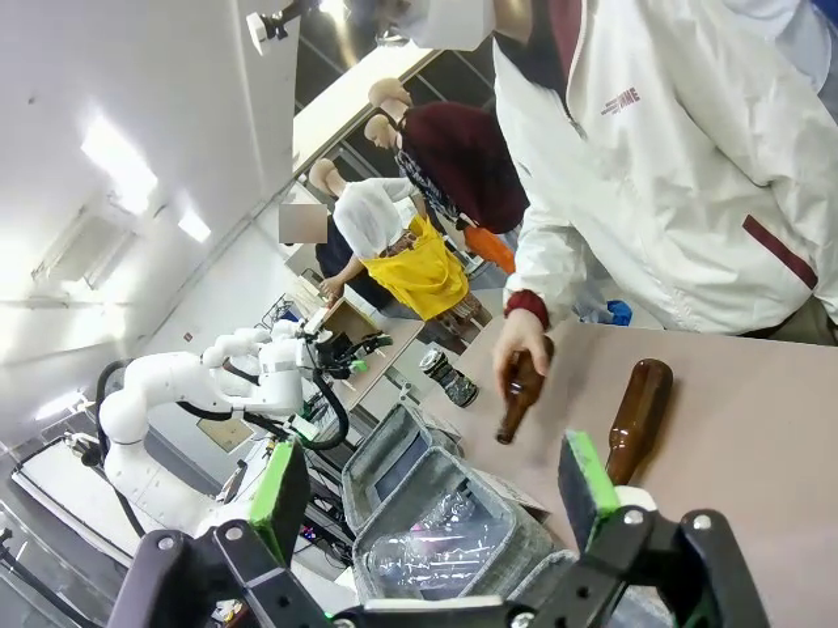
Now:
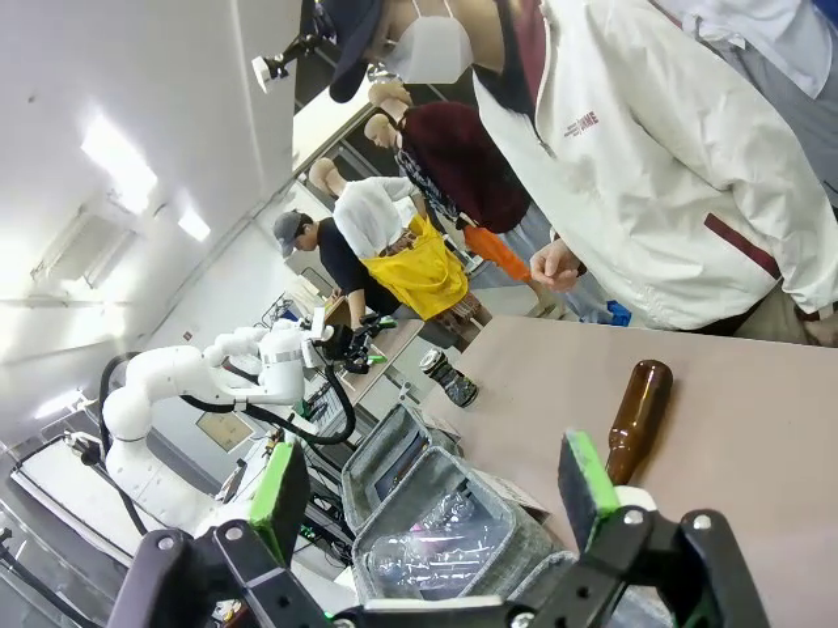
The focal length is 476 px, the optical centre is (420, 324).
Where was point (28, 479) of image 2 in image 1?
[28, 480]
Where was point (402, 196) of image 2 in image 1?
[402, 197]
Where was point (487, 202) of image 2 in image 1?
[487, 202]
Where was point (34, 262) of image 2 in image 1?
[35, 263]
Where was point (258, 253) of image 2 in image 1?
[258, 254]
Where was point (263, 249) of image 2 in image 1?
[264, 250]
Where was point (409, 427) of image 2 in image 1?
[409, 427]
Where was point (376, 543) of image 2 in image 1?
[376, 543]
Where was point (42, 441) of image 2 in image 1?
[43, 442]
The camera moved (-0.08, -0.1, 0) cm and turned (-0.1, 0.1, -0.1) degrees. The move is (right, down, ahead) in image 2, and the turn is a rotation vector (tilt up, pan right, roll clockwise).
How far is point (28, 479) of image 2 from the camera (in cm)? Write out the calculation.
Match in image 1: (28, 480)
Lens distortion: too large to triangulate
Estimated depth ~ 260.2 cm
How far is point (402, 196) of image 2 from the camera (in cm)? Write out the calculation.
Match in image 1: (402, 197)
Lens distortion: small
With the camera's turn undone = (402, 197) rotated by (0.1, -0.1, 0.1) degrees = (401, 196)
Parallax in x = 401 - 402 = -1 px, too small to triangulate
Estimated depth ~ 246.8 cm
